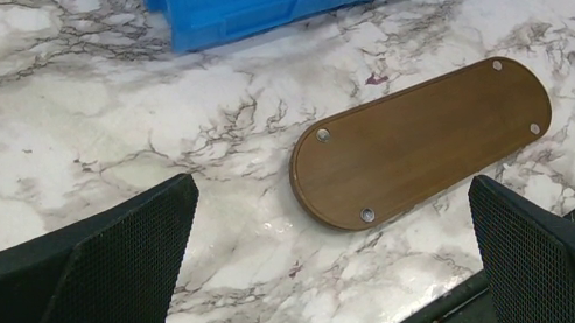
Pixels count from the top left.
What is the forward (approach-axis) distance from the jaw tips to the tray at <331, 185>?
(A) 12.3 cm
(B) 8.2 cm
(A)
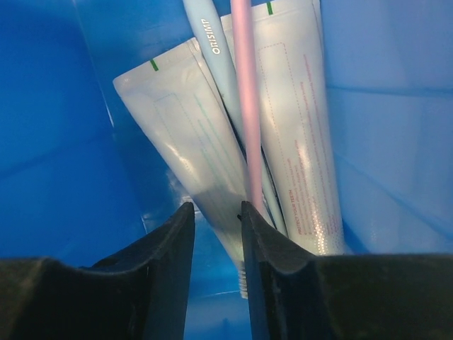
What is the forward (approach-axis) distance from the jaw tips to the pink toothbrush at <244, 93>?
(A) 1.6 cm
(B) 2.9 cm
(B)
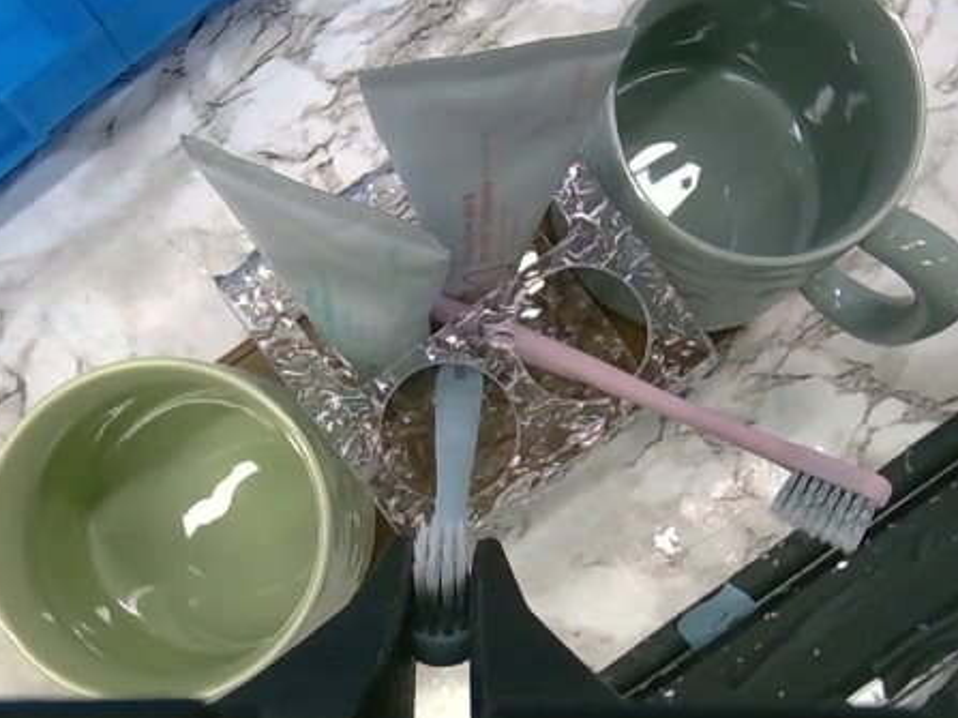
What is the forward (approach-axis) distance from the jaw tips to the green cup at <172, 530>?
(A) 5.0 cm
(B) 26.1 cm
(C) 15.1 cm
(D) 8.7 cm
(D)
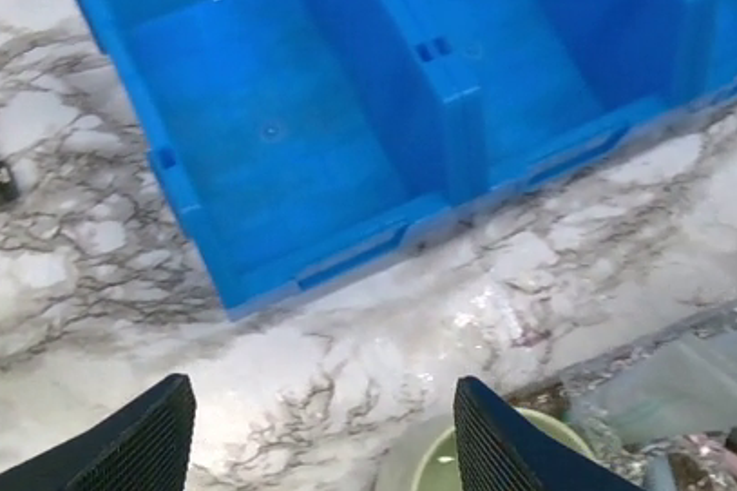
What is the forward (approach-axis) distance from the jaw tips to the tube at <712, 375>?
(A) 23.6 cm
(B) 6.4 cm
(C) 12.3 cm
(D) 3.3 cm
(B)
